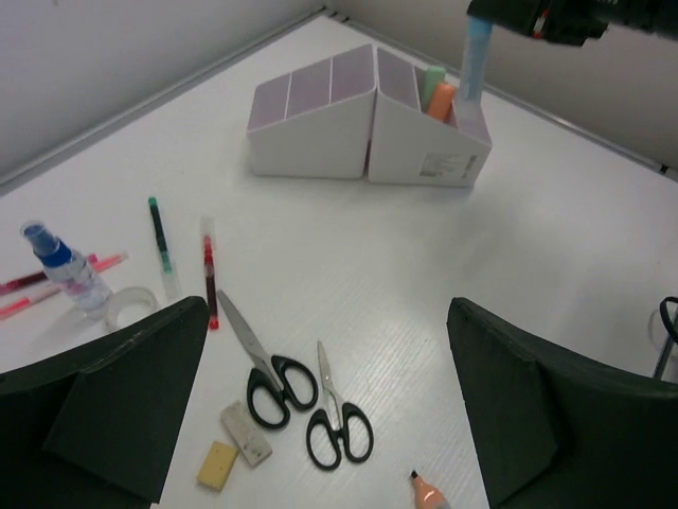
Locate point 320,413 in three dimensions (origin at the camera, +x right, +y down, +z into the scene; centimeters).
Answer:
(-1.9, 13.6, 36.8)

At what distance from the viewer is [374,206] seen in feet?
1.68

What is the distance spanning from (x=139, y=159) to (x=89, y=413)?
52.6 centimetres

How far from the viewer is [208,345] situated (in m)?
0.40

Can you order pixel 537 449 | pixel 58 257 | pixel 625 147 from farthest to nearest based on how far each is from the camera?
pixel 625 147
pixel 58 257
pixel 537 449

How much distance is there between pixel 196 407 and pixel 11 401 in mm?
336

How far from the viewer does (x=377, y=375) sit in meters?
0.40

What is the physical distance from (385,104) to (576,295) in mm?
296

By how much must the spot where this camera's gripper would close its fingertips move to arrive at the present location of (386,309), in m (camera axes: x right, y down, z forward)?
(0.052, 0.035, 0.286)

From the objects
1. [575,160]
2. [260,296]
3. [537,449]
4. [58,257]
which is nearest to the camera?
[537,449]

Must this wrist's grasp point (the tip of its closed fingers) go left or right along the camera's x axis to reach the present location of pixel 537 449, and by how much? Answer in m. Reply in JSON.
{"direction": "right", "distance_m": 0.045}

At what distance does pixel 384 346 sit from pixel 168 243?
264 mm

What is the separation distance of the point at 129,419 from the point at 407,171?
0.46 meters

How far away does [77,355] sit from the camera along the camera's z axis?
0.302 feet

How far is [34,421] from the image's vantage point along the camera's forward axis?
0.221ft

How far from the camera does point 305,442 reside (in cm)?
35.9

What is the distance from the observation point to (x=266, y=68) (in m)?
0.66

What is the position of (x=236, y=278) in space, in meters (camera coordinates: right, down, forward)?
(-0.113, 0.020, 0.445)

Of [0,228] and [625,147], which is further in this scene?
[625,147]

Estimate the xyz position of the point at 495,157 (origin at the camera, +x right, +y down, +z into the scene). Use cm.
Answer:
(21.3, -14.2, 57.3)

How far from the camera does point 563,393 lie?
0.07 m

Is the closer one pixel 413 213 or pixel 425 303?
pixel 425 303

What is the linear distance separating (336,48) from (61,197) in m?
0.48

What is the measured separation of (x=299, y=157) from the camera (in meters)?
0.50

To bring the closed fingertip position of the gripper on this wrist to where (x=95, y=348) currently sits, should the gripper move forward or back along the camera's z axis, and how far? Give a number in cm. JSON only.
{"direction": "back", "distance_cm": 5.3}

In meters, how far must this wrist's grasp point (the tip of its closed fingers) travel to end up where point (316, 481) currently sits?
0.26

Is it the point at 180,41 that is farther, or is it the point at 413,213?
the point at 180,41
